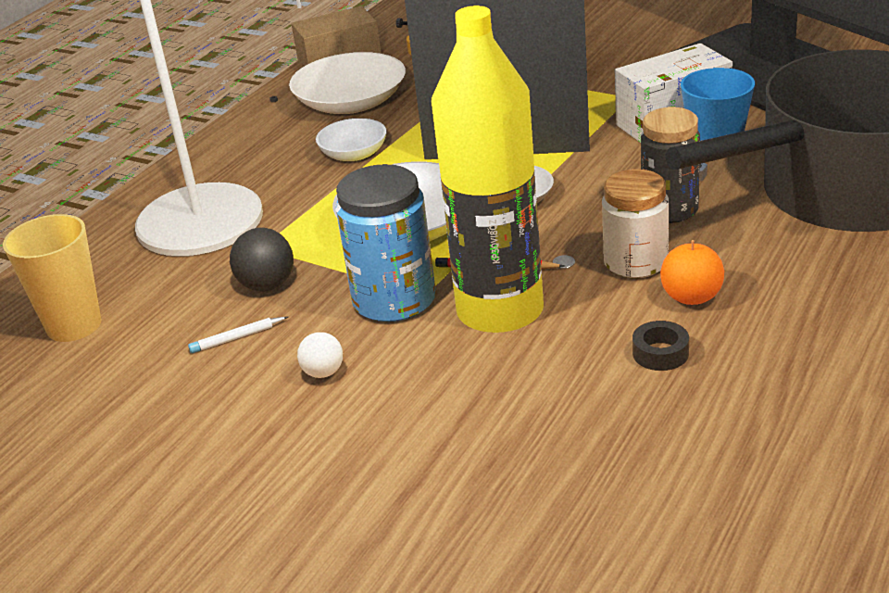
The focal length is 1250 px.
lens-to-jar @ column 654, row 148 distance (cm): 130
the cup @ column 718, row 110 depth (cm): 141
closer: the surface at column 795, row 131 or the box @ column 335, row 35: surface at column 795, row 131
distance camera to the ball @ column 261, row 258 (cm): 128
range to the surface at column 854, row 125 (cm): 144
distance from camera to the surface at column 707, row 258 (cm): 119
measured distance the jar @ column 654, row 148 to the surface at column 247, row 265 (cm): 44
